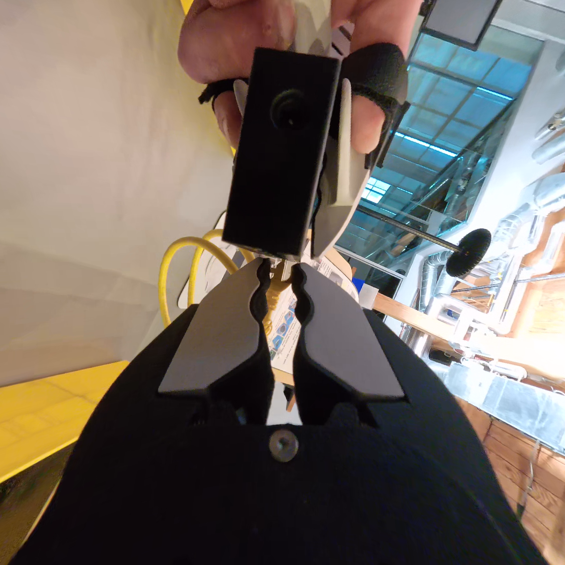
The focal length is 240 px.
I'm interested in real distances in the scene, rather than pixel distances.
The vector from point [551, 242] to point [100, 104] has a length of three hundred eighty-three centimetres.
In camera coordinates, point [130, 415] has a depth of six centimetres.
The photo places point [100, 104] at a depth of twenty centimetres.
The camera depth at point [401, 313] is two hundred eighty-seven centimetres.
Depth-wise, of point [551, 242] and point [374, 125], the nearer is point [374, 125].
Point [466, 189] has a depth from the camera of four hundred forty-one centimetres.
